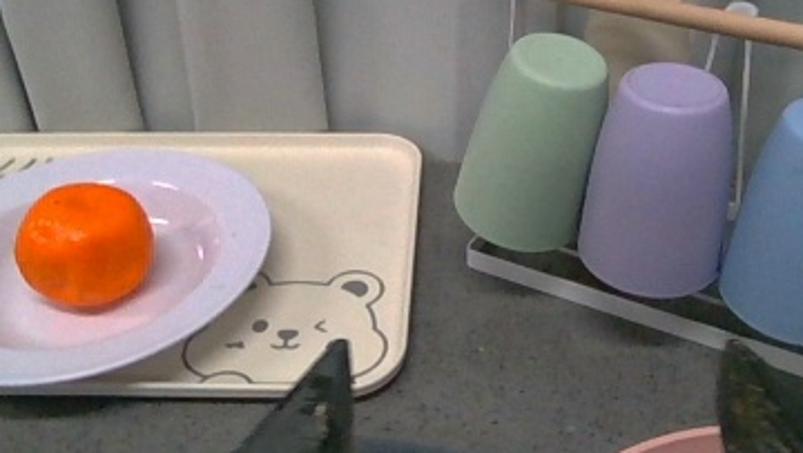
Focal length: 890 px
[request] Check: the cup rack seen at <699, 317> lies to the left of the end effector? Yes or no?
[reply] No
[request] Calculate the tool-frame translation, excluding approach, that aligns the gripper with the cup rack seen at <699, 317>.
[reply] Right: 5.4 in, down: 10.3 in
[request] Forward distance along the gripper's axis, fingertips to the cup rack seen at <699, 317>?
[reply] About 12.6 in
